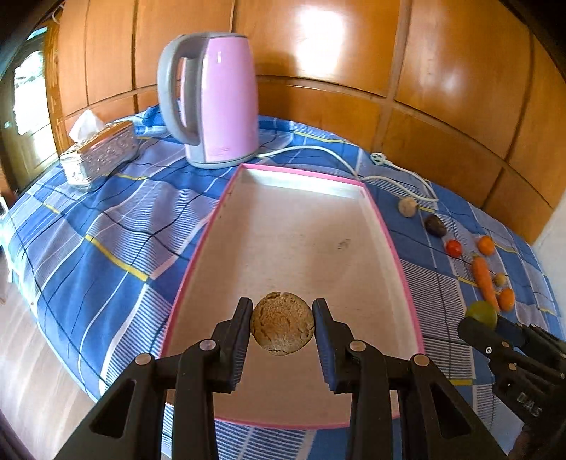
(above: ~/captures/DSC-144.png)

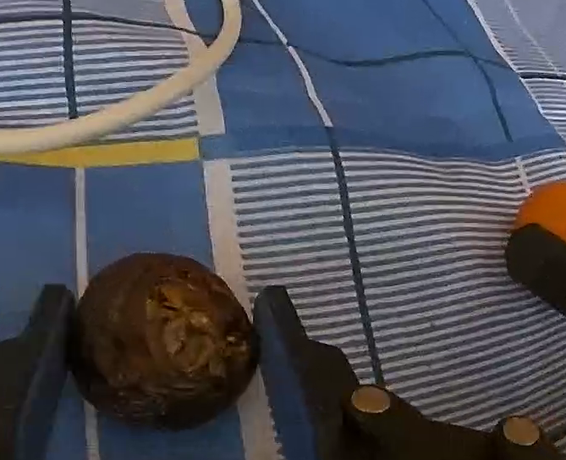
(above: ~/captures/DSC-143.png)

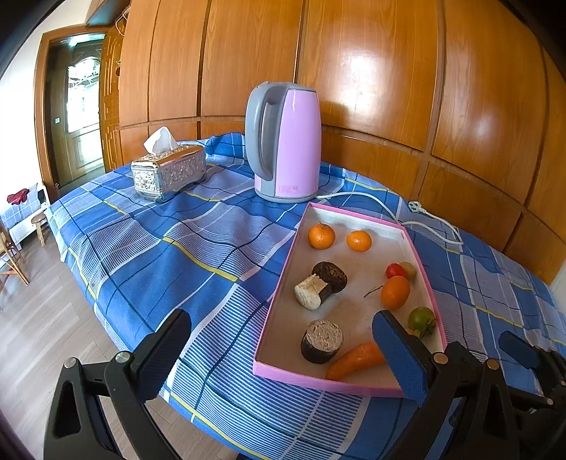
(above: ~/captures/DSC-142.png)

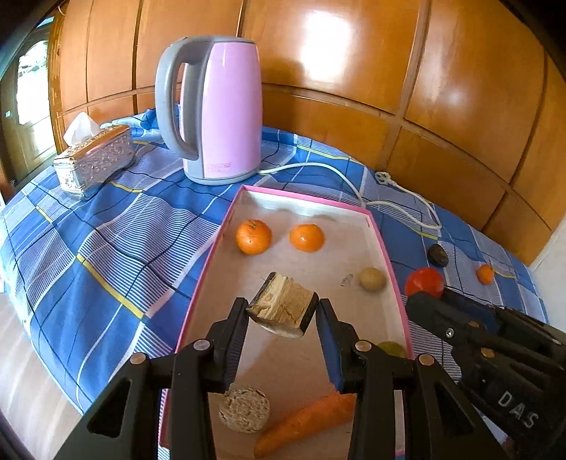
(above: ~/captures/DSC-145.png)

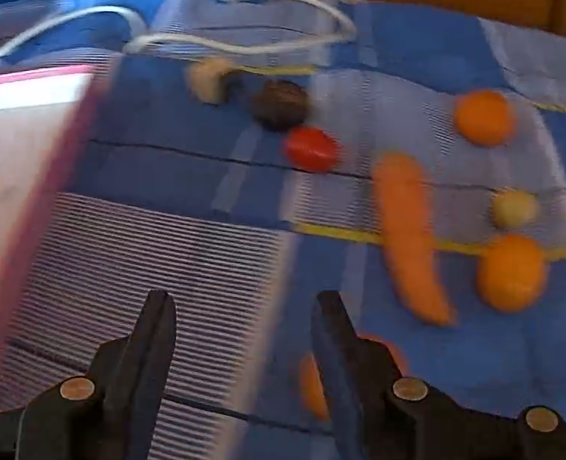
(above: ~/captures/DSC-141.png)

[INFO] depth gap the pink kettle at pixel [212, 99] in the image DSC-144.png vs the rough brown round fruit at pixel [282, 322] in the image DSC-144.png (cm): 15.8
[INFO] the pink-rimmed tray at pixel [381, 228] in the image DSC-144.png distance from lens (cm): 23.5
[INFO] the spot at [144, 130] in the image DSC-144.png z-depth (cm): 52.5
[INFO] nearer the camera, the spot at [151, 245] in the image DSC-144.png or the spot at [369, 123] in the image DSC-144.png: spot at [151, 245] in the image DSC-144.png
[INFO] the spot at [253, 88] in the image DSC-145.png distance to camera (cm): 25.8
